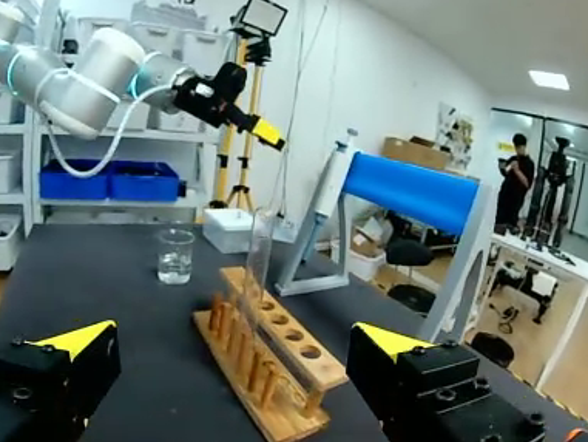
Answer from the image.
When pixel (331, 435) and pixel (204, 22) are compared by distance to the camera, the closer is pixel (331, 435).
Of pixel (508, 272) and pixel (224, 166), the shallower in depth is pixel (224, 166).
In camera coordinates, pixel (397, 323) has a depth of 0.54 m.
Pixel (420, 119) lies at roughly 3.87 m from the camera.
